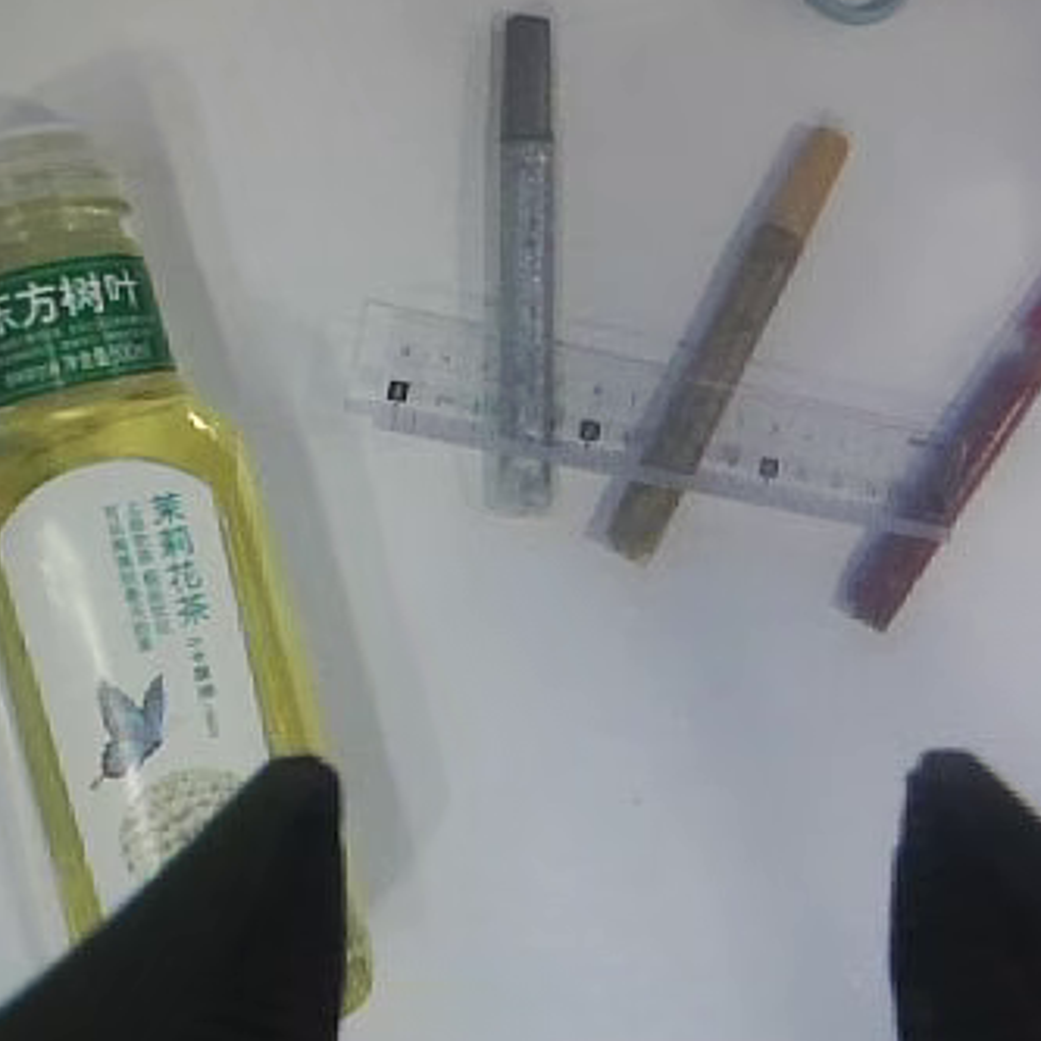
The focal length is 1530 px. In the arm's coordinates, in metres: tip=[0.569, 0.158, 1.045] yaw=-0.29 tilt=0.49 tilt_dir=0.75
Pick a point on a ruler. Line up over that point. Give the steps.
Ruler: at (804, 457)
Going straight down, the gripper lands at: (323, 628)
Offset right in the picture ~ 0.127 m
Offset up in the picture ~ 0.045 m
Picture right, in the arm's axes = (cos(yaw), sin(yaw)) = (cos(-0.29), sin(-0.29)) = (0.958, -0.286)
Picture up, in the arm's axes = (-sin(yaw), cos(yaw)) = (0.286, 0.958)
Move = offset right * picture right + offset up * picture up = 0.127 * (0.958, -0.286) + 0.045 * (0.286, 0.958) = (0.135, 0.007) m
New position = tip + move = (0.569, 0.158) + (0.135, 0.007) = (0.704, 0.165) m
Length of the move = sqrt(0.135**2 + 0.007**2) = 0.135 m
Already lined up (within 0.02 m)? 0.135 >= 0.02, so no
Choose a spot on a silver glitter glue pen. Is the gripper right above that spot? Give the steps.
Silver glitter glue pen: at (520, 476)
Going straight down, the gripper lands at: (323, 628)
Offset right in the picture ~ 0.050 m
Offset up in the picture ~ 0.039 m
Picture right, in the arm's axes = (cos(yaw), sin(yaw)) = (cos(-0.29), sin(-0.29)) = (0.958, -0.286)
Picture up, in the arm's axes = (-sin(yaw), cos(yaw)) = (0.286, 0.958)
Move = offset right * picture right + offset up * picture up = 0.050 * (0.958, -0.286) + 0.039 * (0.286, 0.958) = (0.059, 0.023) m
New position = tip + move = (0.569, 0.158) + (0.059, 0.023) = (0.628, 0.181) m
Length of the move = sqrt(0.059**2 + 0.023**2) = 0.063 m
Lined up (within 0.02 m)? 0.063 >= 0.02, so no
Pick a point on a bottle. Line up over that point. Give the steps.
Bottle: at (139, 614)
Going straight down, the gripper lands at: (323, 628)
Offset right in the picture ~ -0.043 m
Offset up in the picture ~ 0.007 m
Picture right, in the arm's axes = (cos(yaw), sin(yaw)) = (cos(-0.29), sin(-0.29)) = (0.958, -0.286)
Picture up, in the arm's axes = (-sin(yaw), cos(yaw)) = (0.286, 0.958)
Move = offset right * picture right + offset up * picture up = -0.043 * (0.958, -0.286) + 0.007 * (0.286, 0.958) = (-0.039, 0.019) m
New position = tip + move = (0.569, 0.158) + (-0.039, 0.019) = (0.530, 0.177) m
Length of the move = sqrt((-0.039)**2 + 0.019**2) = 0.043 m
Already lined up (within 0.02 m)? 0.043 >= 0.02, so no
